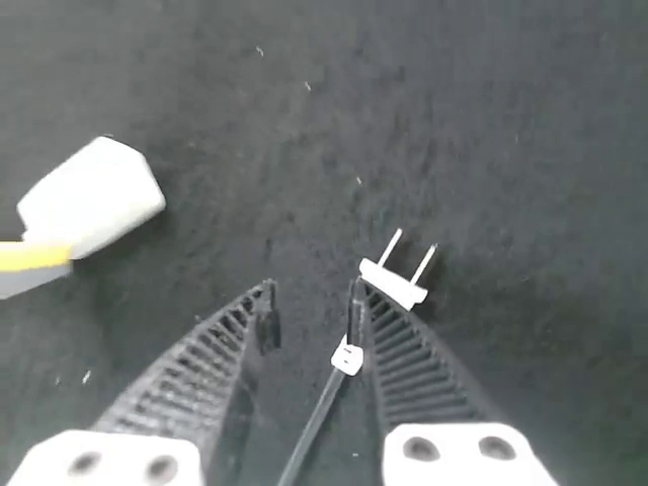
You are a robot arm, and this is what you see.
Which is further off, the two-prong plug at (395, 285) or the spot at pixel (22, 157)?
The spot at pixel (22, 157).
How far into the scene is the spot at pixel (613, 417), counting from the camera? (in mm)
145 mm.
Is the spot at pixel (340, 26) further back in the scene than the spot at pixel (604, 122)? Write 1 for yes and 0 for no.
1
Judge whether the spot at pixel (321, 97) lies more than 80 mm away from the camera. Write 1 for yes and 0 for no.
1
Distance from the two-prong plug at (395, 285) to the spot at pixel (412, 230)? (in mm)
23 mm.
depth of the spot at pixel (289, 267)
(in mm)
180 mm.
